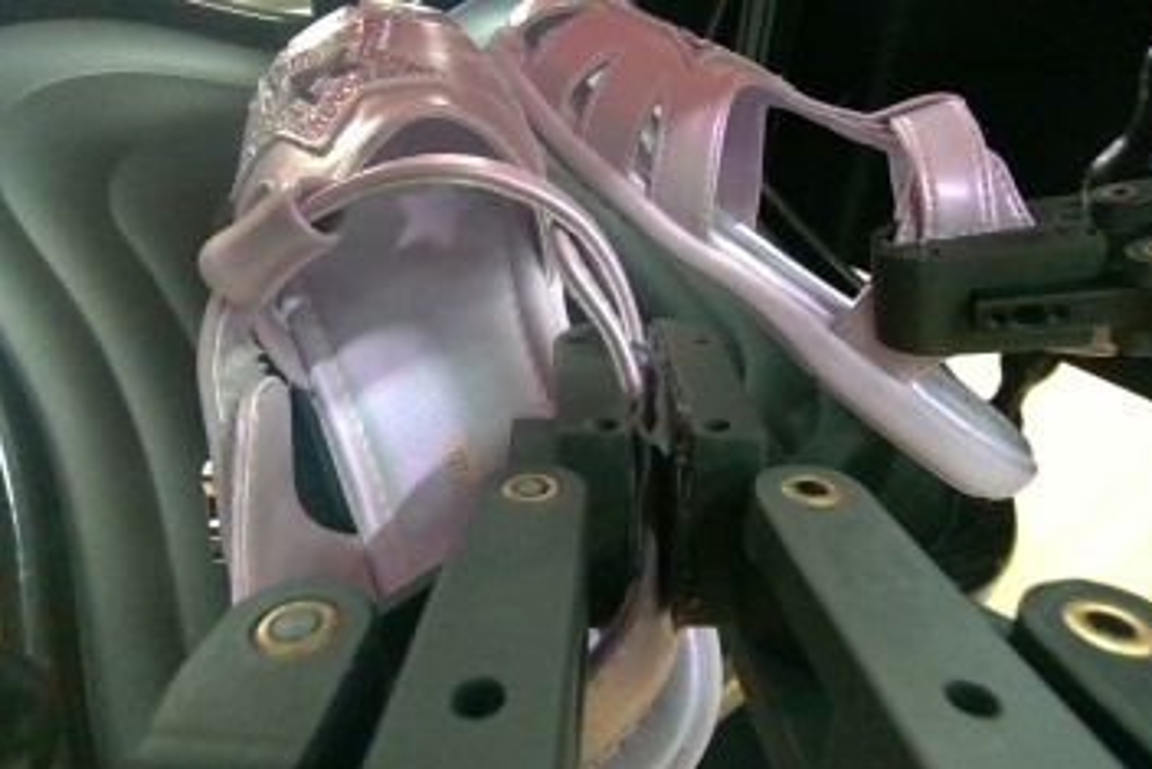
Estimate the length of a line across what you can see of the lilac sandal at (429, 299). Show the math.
Physical size: about 6.9 cm
Edge pixels: (212, 304), (631, 295)
Size in pixels = sqrt((631 - 212)^2 + (304 - 295)^2) = 419 px
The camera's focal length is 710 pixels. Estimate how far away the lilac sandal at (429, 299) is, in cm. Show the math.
Depth = focal length * physical size / size in pixels = 710 * 6.9 / 419 = 11.7 cm
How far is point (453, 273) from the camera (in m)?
0.132
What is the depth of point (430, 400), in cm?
13.0
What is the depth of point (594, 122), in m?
0.168
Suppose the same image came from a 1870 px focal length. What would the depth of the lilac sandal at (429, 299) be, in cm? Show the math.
Depth = focal length * physical size / size in pixels = 1870 * 6.9 / 419 = 30.8 cm
